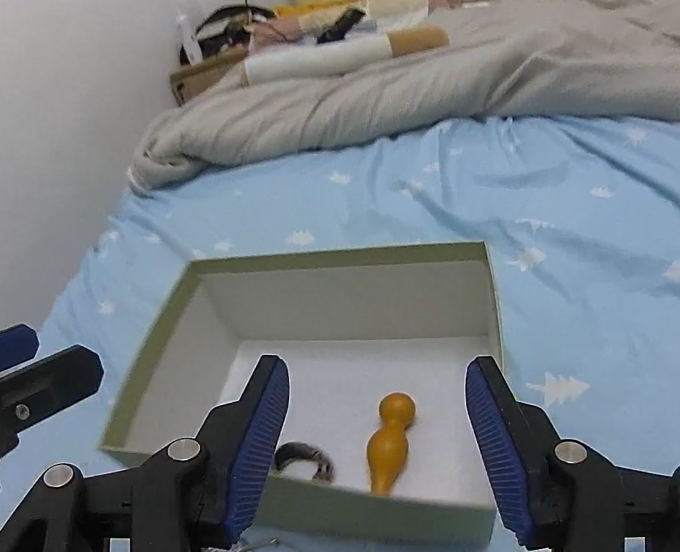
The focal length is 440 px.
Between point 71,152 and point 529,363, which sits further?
point 71,152

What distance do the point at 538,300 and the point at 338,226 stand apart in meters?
0.247

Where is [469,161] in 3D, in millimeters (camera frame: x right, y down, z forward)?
(166, -147, 537)

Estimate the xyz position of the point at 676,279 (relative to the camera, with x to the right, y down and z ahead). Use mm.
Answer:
(302, 7, 313)

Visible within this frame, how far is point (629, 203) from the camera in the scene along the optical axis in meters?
0.406

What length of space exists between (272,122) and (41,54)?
33.45 inches

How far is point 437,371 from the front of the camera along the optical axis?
0.342m

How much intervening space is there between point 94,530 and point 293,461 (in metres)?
0.268

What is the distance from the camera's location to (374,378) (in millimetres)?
355

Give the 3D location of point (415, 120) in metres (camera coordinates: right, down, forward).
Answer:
(0.111, -0.232, 0.623)

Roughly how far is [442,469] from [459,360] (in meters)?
0.094

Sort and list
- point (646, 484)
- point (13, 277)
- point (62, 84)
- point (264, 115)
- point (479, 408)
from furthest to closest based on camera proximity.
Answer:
point (62, 84) > point (13, 277) > point (264, 115) > point (479, 408) > point (646, 484)

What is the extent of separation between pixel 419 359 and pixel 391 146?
0.374 metres

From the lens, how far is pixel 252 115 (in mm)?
710

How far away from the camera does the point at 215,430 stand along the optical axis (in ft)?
0.291

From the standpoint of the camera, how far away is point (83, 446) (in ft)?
1.221

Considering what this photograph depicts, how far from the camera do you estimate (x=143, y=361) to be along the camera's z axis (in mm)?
293

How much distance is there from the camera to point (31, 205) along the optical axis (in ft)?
3.146

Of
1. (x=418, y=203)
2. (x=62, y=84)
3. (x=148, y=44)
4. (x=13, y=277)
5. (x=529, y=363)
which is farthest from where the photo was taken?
(x=148, y=44)

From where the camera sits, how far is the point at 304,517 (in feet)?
0.787

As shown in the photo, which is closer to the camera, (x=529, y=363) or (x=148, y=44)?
(x=529, y=363)

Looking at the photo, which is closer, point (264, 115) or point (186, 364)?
point (186, 364)

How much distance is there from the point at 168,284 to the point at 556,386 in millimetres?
448
